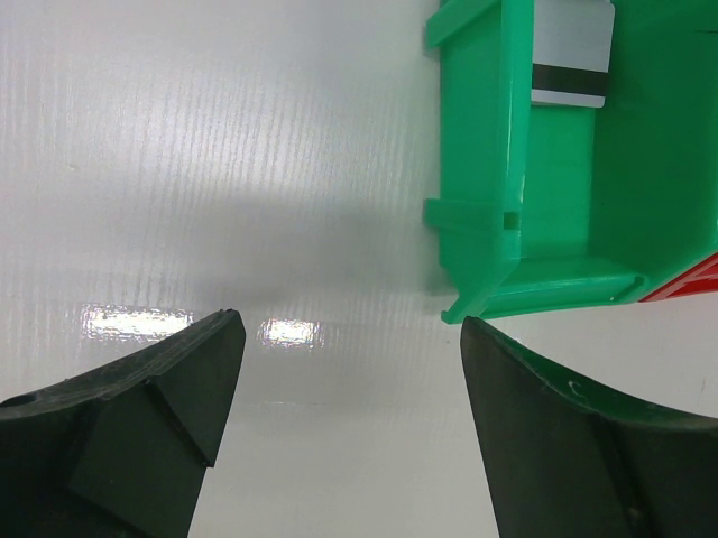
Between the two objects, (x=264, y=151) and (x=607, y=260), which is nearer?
(x=264, y=151)

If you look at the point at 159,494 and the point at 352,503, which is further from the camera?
the point at 352,503

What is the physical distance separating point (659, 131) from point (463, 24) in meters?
0.115

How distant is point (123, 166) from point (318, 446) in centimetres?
17.7

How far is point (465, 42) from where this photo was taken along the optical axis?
0.190 meters

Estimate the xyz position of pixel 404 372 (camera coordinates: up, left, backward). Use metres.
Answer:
(-0.058, -0.024, -0.255)

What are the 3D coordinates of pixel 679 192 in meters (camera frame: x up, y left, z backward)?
(0.039, -0.151, -0.208)

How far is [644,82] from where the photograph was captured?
0.220m

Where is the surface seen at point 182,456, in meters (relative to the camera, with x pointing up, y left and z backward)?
(-0.043, 0.042, -0.102)

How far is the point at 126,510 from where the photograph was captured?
7.9cm

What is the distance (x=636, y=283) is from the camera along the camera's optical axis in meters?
0.229

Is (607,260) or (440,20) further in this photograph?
(607,260)

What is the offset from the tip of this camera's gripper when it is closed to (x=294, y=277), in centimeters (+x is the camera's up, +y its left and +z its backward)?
(1.4, 3.2, -8.0)

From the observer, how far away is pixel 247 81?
8.17 inches

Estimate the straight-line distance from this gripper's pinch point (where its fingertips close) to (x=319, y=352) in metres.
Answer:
0.096

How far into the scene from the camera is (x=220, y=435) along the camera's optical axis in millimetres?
128

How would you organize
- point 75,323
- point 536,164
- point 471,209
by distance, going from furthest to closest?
point 536,164 → point 75,323 → point 471,209

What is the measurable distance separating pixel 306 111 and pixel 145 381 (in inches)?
6.54

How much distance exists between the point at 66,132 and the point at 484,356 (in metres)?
0.199

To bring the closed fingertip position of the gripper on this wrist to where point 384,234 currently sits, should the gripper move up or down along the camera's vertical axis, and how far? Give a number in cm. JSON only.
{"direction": "up", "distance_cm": 3.7}

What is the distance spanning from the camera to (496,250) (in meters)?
0.170

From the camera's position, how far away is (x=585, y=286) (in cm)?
22.6

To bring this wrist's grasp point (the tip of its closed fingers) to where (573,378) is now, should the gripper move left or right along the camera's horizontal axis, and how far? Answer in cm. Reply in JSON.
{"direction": "right", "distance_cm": 4.8}

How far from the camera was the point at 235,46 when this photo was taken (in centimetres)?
20.4

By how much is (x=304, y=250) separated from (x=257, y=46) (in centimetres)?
10.0

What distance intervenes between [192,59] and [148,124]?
0.036m

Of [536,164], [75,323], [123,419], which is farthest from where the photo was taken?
[536,164]
